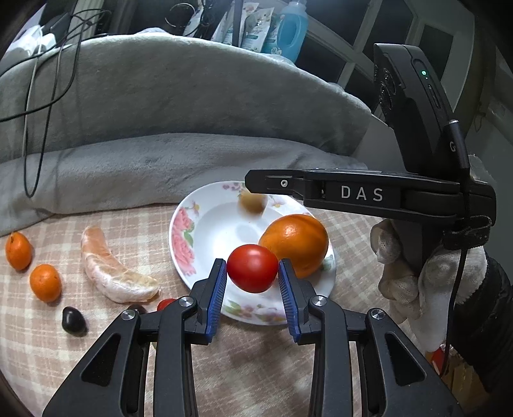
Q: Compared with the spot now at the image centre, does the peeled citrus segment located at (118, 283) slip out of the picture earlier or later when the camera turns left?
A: later
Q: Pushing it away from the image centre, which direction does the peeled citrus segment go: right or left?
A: left
